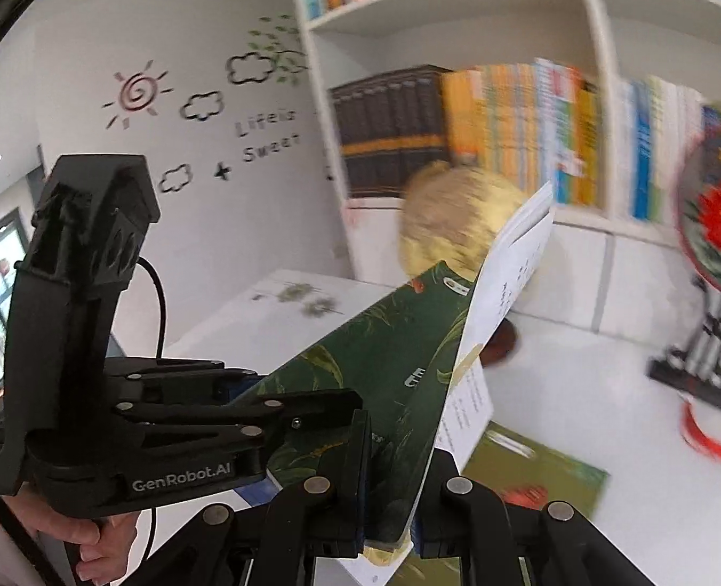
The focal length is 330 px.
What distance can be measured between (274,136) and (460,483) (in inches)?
78.56

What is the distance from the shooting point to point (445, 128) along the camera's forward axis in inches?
19.10

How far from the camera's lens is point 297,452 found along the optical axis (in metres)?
0.131

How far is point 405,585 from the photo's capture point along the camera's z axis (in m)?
0.200

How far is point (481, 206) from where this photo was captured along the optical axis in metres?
0.324

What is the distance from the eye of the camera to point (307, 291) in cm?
75.8

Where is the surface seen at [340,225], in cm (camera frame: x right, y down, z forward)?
(-14.3, -48.1, 229.5)

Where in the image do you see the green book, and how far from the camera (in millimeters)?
(377, 365), 168 millimeters

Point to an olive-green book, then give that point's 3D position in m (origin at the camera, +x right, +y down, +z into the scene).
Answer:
[537,472], at (0.185, 0.182, 0.268)

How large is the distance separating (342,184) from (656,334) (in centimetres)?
64.3

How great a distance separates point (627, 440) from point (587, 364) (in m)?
0.142

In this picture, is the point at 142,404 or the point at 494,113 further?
the point at 494,113

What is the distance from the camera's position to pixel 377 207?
616 mm

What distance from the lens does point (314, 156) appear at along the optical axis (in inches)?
78.40

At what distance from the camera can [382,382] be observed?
0.521 feet

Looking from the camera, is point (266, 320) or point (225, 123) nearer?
point (266, 320)

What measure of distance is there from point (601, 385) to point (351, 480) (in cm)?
43.3

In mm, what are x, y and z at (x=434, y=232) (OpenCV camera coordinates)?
(79, -67, 348)

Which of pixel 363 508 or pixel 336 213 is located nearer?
pixel 363 508
